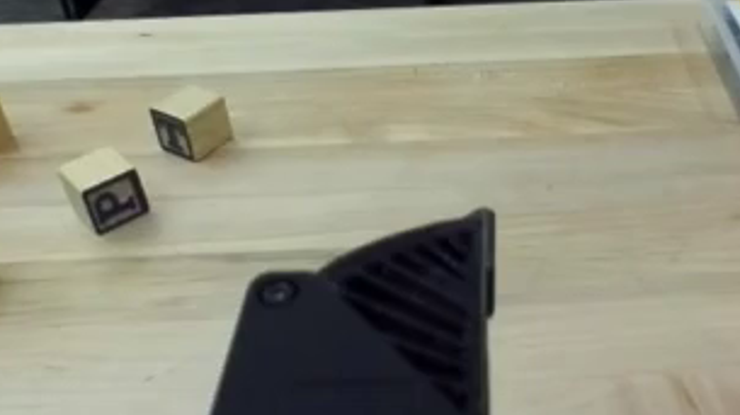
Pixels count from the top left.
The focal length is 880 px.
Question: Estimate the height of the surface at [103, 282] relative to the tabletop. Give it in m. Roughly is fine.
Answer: 0.00 m.

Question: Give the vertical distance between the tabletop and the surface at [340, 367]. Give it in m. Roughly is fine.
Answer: 0.22 m.

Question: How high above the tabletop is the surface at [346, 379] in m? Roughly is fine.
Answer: 0.22 m.

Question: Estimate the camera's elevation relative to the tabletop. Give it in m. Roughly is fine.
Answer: 0.30 m.

